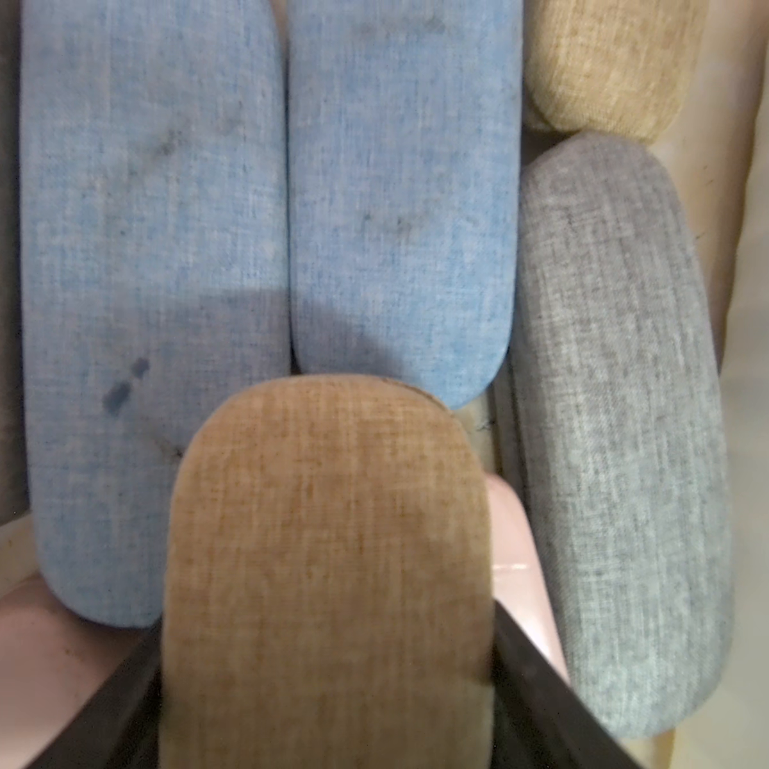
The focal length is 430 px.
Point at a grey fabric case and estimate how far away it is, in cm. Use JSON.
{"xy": [626, 432], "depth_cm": 11.4}
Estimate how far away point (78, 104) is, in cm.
9.1
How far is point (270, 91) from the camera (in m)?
0.104
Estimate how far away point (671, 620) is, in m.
0.117
